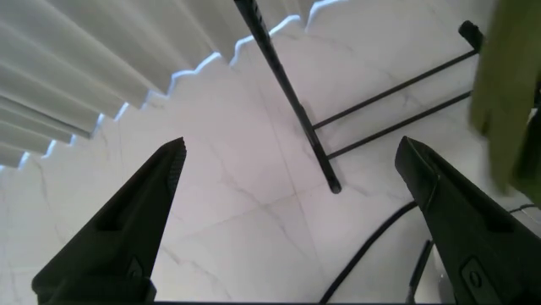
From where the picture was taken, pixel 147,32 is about 117.8 cm away.
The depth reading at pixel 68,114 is 138.3 cm.
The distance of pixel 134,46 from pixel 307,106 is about 80.8 cm.
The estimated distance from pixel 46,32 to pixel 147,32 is 35.4 cm.
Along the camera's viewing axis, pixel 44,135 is 144.7 cm out.
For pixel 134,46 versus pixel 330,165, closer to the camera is pixel 330,165.
